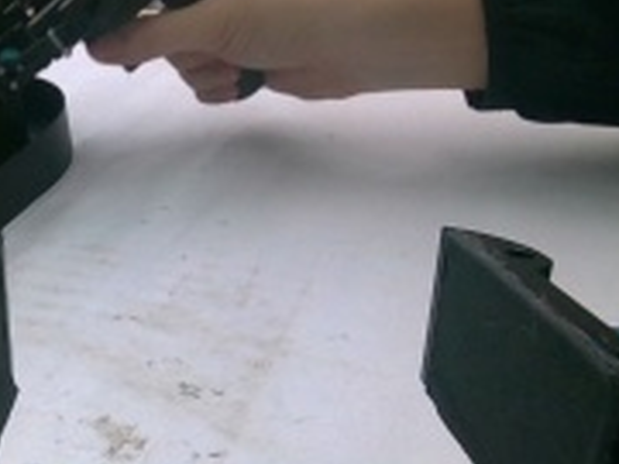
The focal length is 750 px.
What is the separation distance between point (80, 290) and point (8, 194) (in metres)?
0.077

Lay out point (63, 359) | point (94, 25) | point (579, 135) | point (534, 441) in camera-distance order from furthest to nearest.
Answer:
point (579, 135) > point (94, 25) > point (63, 359) > point (534, 441)

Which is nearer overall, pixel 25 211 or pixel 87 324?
pixel 87 324

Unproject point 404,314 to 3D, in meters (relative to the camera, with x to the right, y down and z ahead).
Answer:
(0.033, 0.031, 0.289)

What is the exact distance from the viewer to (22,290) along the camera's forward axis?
0.300 metres

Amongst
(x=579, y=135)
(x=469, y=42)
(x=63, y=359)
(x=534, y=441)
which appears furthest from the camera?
(x=579, y=135)

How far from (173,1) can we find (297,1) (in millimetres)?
58

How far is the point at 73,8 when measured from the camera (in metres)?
0.327

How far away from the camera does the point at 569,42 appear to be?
1.162ft

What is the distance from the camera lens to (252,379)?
0.843 ft

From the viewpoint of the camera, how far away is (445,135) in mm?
420

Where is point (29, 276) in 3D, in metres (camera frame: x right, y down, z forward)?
(-0.121, 0.019, 0.308)

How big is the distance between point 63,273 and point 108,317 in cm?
4.1

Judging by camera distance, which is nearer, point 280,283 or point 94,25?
point 280,283

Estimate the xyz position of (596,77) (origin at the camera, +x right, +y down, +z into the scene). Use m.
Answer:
(0.121, -0.066, 0.360)

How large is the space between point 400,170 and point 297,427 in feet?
0.598

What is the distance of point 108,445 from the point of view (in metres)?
0.230

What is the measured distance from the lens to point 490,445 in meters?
0.098

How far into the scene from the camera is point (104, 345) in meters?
0.271

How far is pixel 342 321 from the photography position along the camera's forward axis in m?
0.286

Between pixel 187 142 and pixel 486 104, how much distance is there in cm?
15.5

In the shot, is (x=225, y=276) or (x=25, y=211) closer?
(x=225, y=276)

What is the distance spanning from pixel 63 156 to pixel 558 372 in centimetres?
34.4
